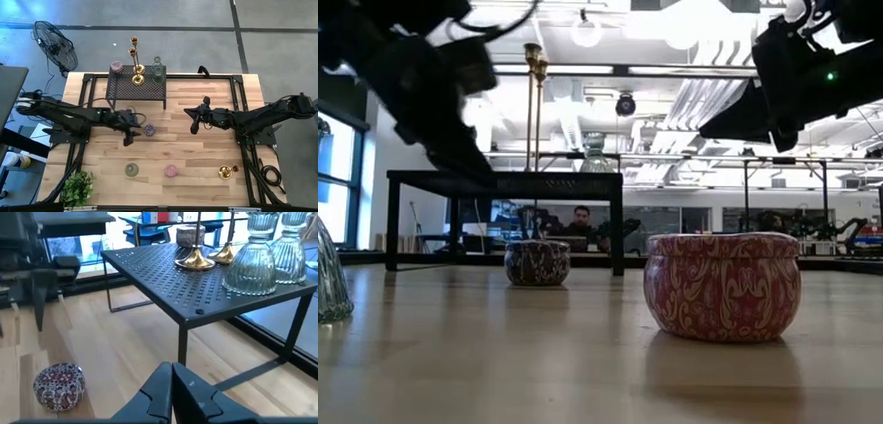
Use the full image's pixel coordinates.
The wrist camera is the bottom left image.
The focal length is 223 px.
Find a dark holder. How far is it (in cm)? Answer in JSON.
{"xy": [57, 386], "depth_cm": 27.8}
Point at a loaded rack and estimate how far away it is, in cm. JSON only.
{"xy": [204, 284], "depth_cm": 30.3}
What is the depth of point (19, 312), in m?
0.517
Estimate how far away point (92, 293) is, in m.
0.612
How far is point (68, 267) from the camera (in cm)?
31.8
